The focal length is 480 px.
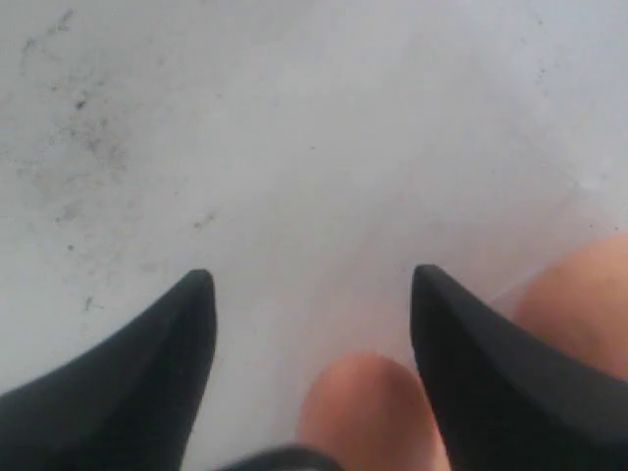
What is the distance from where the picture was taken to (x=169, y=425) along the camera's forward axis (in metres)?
0.106

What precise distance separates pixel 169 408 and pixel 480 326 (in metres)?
0.068

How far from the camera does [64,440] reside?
0.197 feet

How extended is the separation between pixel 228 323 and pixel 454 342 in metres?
0.078

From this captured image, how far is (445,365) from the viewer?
105 millimetres

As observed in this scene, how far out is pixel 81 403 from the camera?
0.067 m

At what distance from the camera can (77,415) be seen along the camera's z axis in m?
0.064

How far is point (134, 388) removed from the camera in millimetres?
85

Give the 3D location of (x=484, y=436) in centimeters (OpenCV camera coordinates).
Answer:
(3.1, 4.0, 8.7)

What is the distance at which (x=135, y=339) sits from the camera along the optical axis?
0.295 ft

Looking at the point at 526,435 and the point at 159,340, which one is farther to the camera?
the point at 159,340

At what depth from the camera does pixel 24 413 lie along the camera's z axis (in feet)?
0.206

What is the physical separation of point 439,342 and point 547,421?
43 mm

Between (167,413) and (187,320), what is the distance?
0.072ft

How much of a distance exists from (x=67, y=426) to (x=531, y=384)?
0.066m

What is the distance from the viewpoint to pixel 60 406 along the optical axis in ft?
0.214

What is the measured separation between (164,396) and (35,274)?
0.256 ft

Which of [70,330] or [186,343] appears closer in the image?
[186,343]

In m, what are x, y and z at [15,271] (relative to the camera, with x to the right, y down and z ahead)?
(-0.092, 0.018, 0.150)

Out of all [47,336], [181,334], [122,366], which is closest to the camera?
[122,366]

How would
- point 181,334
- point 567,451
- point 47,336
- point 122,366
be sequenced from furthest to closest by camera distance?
point 47,336
point 181,334
point 122,366
point 567,451

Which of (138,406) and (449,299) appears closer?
(138,406)

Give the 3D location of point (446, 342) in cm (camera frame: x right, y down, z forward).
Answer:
(2.9, 2.8, 10.4)
